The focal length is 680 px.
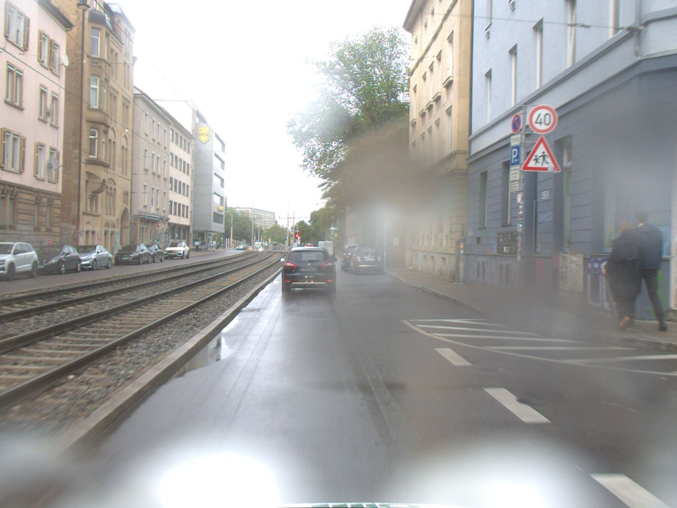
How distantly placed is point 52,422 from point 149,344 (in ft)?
15.3

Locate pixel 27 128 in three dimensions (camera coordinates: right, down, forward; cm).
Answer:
(-1772, -684, 3869)

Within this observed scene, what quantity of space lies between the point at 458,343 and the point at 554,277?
7187 mm

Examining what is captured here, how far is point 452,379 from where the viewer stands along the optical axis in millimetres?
8188

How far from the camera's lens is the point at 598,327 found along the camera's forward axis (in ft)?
38.6

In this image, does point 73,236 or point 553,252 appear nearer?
point 553,252

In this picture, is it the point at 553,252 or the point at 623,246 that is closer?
the point at 623,246

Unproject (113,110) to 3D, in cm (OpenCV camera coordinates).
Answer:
(-1848, -1119, 5572)

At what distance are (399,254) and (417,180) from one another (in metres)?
8.59

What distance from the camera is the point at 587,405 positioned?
683 cm

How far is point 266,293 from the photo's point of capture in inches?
866

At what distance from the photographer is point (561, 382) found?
315 inches

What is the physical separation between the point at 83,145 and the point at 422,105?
25.0 meters

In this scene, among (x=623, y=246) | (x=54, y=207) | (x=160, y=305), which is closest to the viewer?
(x=623, y=246)

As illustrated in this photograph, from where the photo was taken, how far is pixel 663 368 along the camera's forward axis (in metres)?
8.93

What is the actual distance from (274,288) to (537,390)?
16588 mm

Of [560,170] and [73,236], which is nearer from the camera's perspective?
[560,170]

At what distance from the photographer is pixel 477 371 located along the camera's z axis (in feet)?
28.6

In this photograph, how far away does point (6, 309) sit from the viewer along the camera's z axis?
15.7 meters

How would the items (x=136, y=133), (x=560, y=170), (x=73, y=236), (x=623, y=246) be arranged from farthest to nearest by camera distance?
1. (x=136, y=133)
2. (x=73, y=236)
3. (x=560, y=170)
4. (x=623, y=246)

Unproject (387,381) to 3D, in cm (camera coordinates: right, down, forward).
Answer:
(57, 142, 799)

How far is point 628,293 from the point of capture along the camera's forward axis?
37.0ft

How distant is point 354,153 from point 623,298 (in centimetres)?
3956
